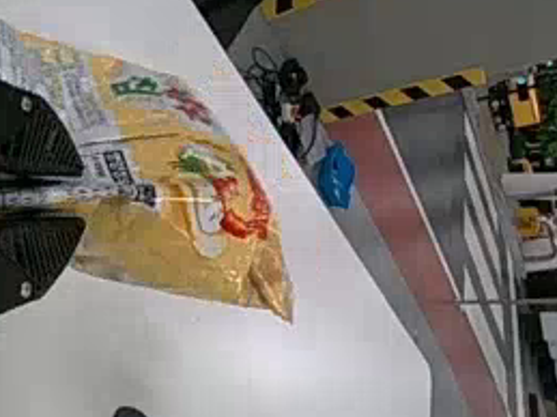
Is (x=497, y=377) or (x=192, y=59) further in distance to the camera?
(x=497, y=377)

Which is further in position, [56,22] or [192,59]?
[192,59]

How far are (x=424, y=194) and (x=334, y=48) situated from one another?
7.693 ft

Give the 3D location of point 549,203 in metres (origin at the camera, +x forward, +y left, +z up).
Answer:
(9.047, -4.900, 0.109)

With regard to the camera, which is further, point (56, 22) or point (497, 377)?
point (497, 377)

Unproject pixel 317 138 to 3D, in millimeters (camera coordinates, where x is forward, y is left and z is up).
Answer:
(2362, -186, 351)

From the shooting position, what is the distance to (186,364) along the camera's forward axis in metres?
0.420

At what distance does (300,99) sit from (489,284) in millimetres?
5197

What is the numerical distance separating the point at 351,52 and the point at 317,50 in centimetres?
16.2

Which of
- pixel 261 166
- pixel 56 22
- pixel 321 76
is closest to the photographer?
pixel 56 22

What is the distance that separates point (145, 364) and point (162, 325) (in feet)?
0.114

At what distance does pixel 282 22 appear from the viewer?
7.178ft

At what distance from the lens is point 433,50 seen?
210.6 centimetres

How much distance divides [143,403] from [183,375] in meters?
0.049

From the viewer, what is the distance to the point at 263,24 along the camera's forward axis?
2160mm

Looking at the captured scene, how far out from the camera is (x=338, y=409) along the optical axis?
2.216 ft

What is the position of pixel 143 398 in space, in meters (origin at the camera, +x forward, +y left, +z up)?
(0.375, 0.111, -0.155)

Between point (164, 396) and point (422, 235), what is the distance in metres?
3.799

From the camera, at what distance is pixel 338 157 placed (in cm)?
249.9

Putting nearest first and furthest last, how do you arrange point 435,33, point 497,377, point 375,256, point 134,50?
1. point 134,50
2. point 435,33
3. point 375,256
4. point 497,377

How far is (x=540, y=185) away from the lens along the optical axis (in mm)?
8118

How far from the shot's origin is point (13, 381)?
0.929 ft

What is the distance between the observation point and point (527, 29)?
1946 millimetres
